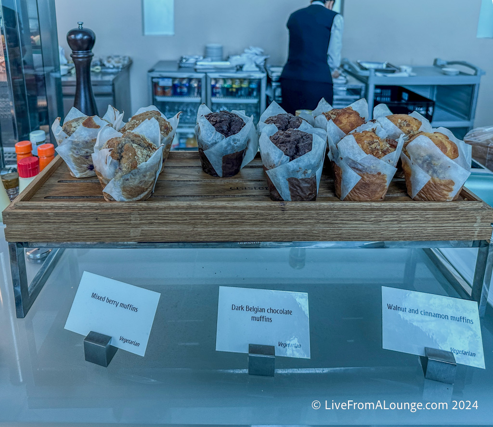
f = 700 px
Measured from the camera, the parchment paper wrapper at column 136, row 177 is 780 mm away.
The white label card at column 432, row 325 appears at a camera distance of 808 mm.
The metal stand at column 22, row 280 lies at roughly 805 mm from the camera.
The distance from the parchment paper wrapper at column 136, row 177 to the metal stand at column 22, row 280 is 183 mm.
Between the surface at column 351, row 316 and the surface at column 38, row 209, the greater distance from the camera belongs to the surface at column 351, row 316.
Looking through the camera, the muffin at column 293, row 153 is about 805 mm away.
